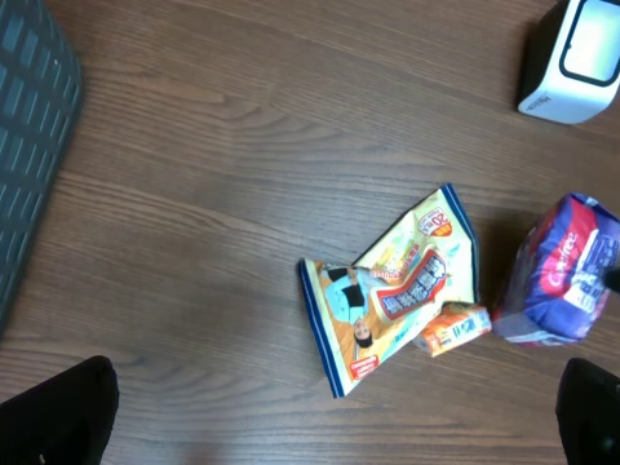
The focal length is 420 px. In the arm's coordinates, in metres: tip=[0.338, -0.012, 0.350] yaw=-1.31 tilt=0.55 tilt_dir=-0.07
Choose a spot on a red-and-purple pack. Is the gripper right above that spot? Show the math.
Red-and-purple pack: pixel (552, 304)
Going straight down, the gripper lands at: (264, 283)
Offset right in the picture ≈ 0.242 m
Offset up in the picture ≈ -0.010 m
Picture right, in the arm's axes = (cos(yaw), sin(yaw)) = (cos(-1.31), sin(-1.31)) = (0.258, -0.966)
Picture up, in the arm's axes = (-sin(yaw), cos(yaw)) = (0.966, 0.258)
Move = offset right × picture right + offset up × picture up = 0.242 × (0.258, -0.966) + (-0.010) × (0.966, 0.258) = (0.053, -0.236) m
Target = tip + move = (0.338, -0.012) + (0.053, -0.236) = (0.391, -0.248) m
Distance to move = √(0.053² + (-0.236)²) = 0.242 m
Lined up (within 0.02 m)? 0.242 ≥ 0.02, so no
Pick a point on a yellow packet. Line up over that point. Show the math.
Yellow packet: pixel (373, 299)
Going straight down, the gripper lands at: (264, 283)
Offset right in the picture ≈ 0.106 m
Offset up in the picture ≈ -0.013 m
Picture right, in the arm's axes = (cos(yaw), sin(yaw)) = (cos(-1.31), sin(-1.31)) = (0.258, -0.966)
Picture up, in the arm's axes = (-sin(yaw), cos(yaw)) = (0.966, 0.258)
Move = offset right × picture right + offset up × picture up = 0.106 × (0.258, -0.966) + (-0.013) × (0.966, 0.258) = (0.015, -0.106) m
Target = tip + move = (0.338, -0.012) + (0.015, -0.106) = (0.353, -0.118) m
Distance to move = √(0.015² + (-0.106)²) = 0.107 m
Lined up before the move (within 0.02 m)? 0.107 ≥ 0.02, so no
